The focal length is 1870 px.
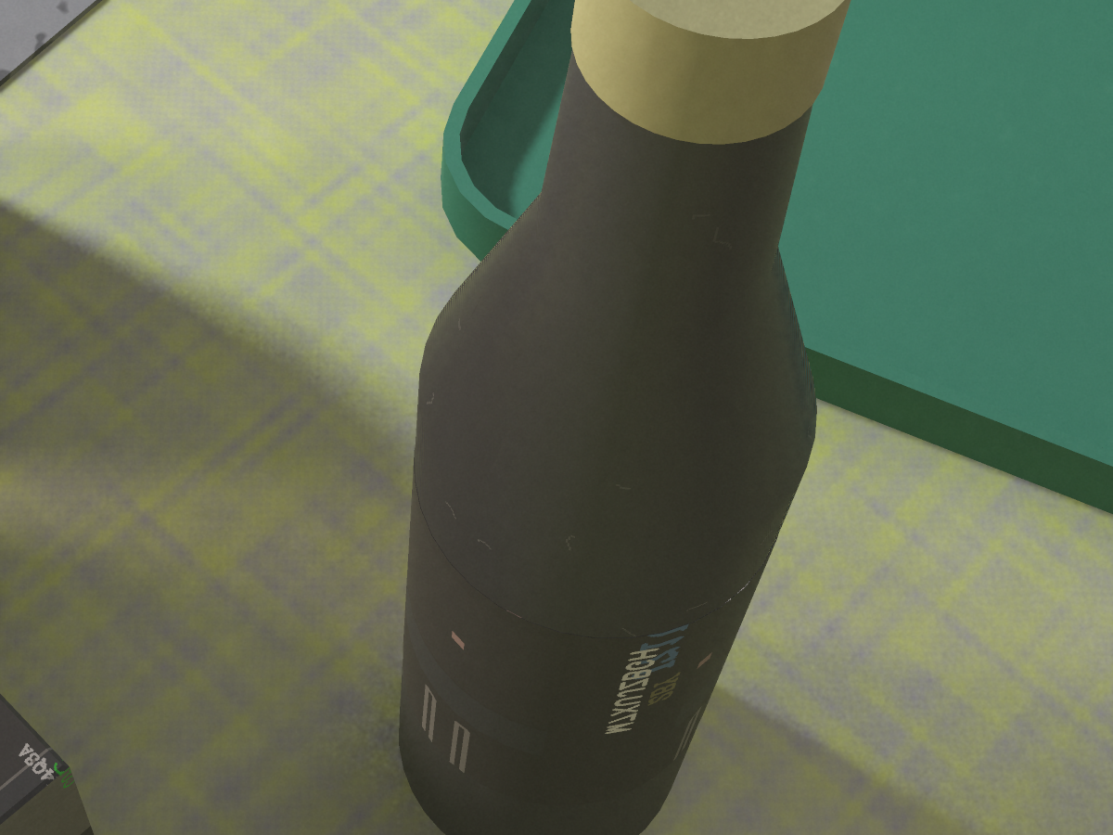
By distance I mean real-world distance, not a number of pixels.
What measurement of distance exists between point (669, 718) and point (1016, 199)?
21.5 cm

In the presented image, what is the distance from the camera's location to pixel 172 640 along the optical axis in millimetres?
401

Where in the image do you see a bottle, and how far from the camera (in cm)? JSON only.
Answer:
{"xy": [612, 426], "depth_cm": 24.8}

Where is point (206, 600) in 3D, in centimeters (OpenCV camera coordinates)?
(-7.6, 4.0, 40.6)

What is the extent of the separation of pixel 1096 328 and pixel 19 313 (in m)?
0.261

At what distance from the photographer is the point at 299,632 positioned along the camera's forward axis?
40.4 cm

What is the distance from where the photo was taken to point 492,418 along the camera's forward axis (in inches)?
10.16

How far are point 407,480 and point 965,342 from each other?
14.1 centimetres

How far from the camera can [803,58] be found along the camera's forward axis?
0.200 meters

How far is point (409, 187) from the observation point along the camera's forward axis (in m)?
0.469

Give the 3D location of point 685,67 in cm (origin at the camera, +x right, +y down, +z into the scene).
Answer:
(1.4, -3.7, 19.8)

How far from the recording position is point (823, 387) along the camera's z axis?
444 mm

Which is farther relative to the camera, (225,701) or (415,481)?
(225,701)

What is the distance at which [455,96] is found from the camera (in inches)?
19.13

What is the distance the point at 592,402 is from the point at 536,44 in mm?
266

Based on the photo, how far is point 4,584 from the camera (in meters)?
0.404

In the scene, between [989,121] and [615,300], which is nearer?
[615,300]
